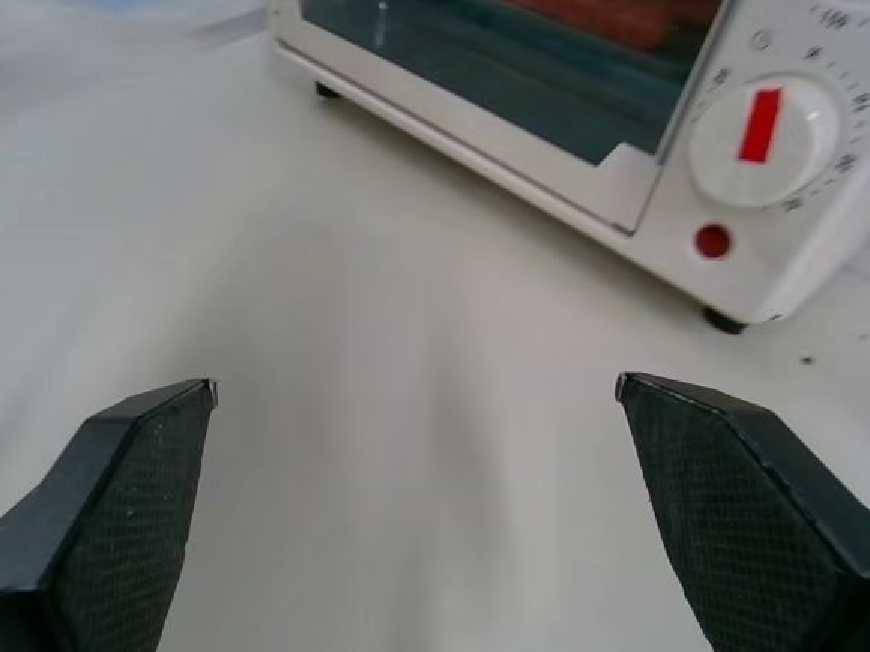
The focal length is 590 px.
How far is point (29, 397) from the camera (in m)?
0.19
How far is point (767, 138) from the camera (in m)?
0.19
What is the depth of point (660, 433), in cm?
9.0
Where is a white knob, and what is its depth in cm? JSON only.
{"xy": [761, 143], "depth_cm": 19.3}
